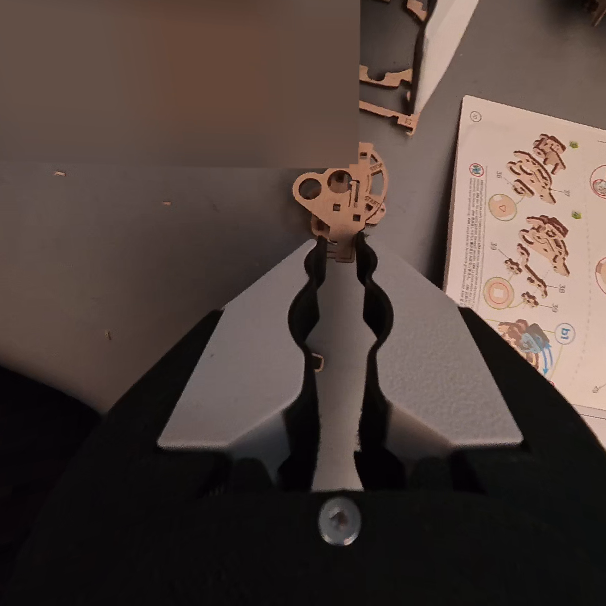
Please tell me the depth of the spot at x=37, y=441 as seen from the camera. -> roughly 6.1 inches
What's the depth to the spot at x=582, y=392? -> roughly 6.4 inches
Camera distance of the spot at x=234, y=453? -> roughly 2.7 inches
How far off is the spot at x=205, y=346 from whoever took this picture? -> roughly 3.5 inches
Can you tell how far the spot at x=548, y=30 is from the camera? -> roughly 6.9 inches
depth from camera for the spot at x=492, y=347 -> roughly 3.1 inches
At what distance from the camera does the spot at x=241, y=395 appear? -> roughly 3.0 inches
